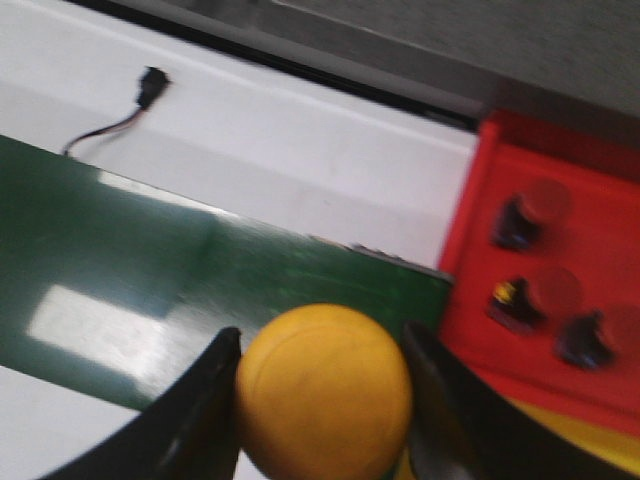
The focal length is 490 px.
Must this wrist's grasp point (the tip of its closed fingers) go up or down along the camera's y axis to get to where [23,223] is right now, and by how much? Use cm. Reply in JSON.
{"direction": "up", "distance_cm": 3.5}

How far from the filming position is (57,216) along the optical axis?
0.356 m

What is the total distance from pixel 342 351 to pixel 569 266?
1.294 feet

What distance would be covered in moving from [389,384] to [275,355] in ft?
0.074

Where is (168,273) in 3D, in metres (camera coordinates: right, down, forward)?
(-0.103, 0.031, 0.344)

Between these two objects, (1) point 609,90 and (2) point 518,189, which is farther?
(2) point 518,189

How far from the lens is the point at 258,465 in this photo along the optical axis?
0.304 feet

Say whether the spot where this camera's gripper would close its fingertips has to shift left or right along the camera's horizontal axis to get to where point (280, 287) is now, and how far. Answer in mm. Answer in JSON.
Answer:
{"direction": "left", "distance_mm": 28}

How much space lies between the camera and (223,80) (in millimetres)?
483

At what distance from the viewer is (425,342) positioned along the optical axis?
0.101m

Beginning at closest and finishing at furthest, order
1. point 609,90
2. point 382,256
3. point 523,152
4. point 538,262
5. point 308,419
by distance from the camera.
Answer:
point 308,419 < point 382,256 < point 609,90 < point 538,262 < point 523,152

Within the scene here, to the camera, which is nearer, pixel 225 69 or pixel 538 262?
pixel 538 262

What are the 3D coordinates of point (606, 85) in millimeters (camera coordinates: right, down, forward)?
(224, -110, 384)

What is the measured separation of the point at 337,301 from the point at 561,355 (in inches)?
7.42

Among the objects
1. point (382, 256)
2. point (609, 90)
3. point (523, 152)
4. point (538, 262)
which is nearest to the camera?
point (382, 256)

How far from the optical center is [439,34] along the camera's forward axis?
1.292ft

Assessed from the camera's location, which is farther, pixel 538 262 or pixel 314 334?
pixel 538 262

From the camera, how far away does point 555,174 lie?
0.459 meters

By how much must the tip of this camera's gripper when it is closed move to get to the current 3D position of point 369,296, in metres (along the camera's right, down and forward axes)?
(0.034, 0.015, 0.226)

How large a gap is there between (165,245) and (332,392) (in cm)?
28.1

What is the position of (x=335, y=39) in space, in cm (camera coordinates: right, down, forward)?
(1.5, -15.7, 41.1)

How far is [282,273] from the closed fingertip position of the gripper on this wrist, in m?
0.232

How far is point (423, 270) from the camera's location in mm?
349

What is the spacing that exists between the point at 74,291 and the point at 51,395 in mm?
103

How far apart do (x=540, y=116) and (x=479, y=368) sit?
0.692 feet

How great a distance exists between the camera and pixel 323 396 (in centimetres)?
9.2

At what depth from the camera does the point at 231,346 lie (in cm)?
10.2
